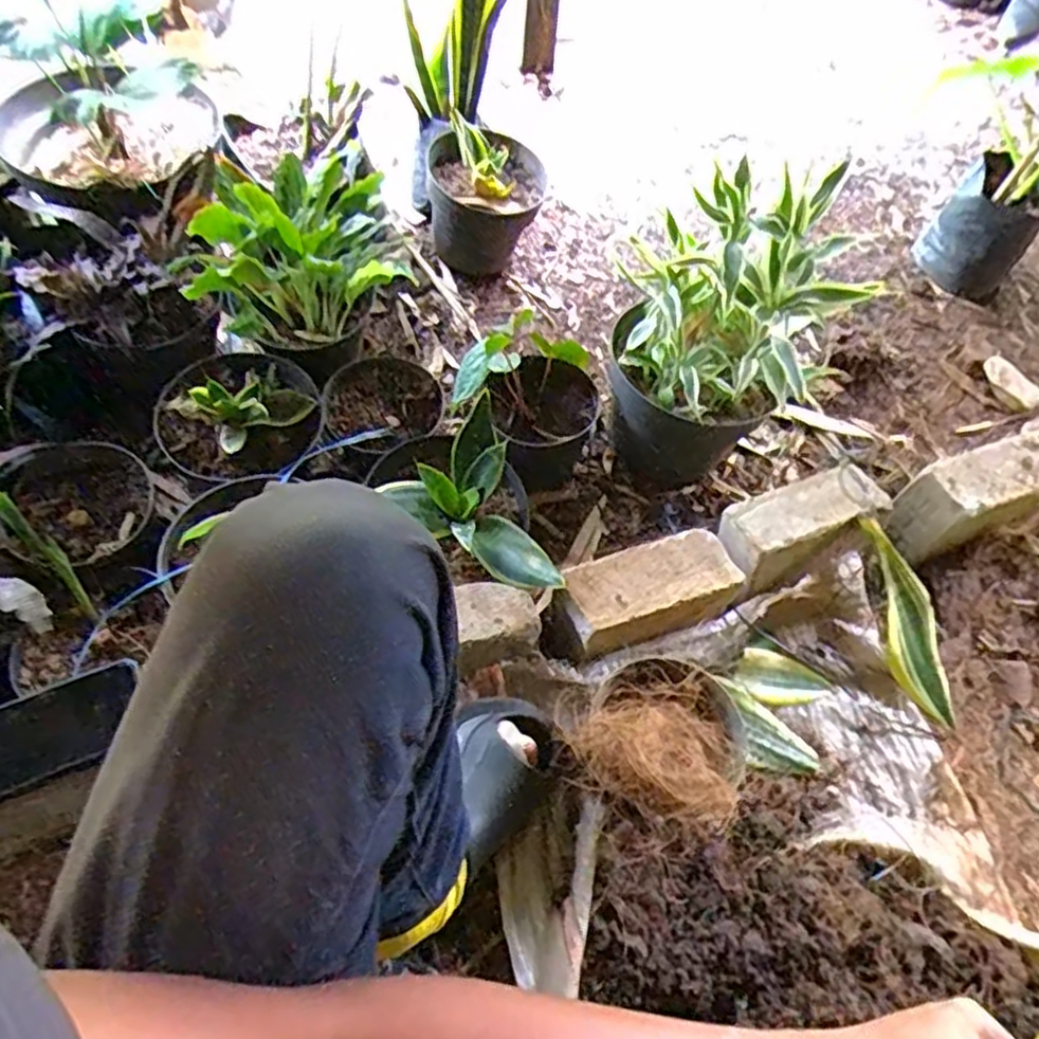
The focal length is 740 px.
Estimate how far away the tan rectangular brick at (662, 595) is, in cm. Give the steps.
Edge pixels: (557, 619), (733, 562)
Real span ≈ 19.6 cm
Apparent span = √((733 − 557)² + (619 − 562)²) = 185 px
Depth = focal length × real span ÷ apparent span = 740 × 19.6 ÷ 185 = 78.4 cm
